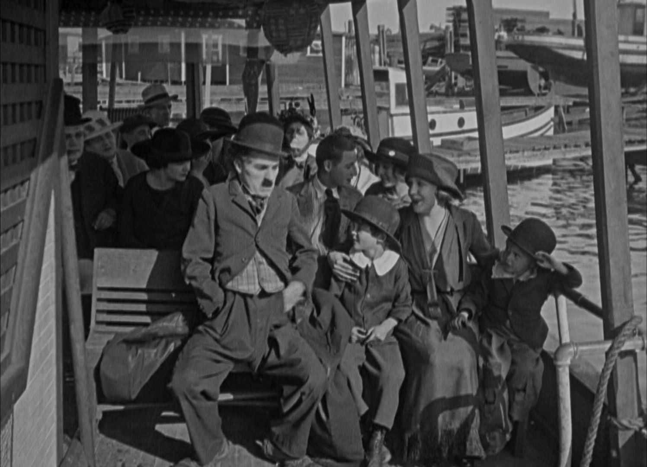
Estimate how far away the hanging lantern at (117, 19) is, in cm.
913.3
